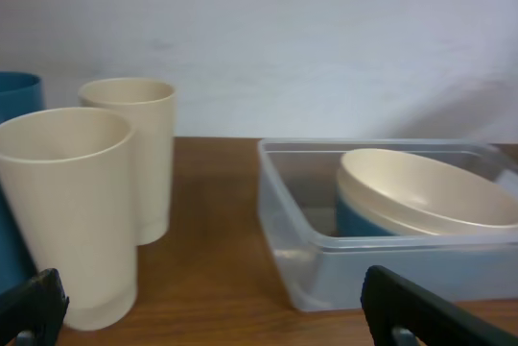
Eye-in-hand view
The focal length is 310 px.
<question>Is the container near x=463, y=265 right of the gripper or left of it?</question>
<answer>right</answer>
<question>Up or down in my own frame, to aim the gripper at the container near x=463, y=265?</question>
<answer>down</answer>
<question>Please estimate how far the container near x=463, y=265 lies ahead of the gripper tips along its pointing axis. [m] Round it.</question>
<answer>0.13 metres</answer>
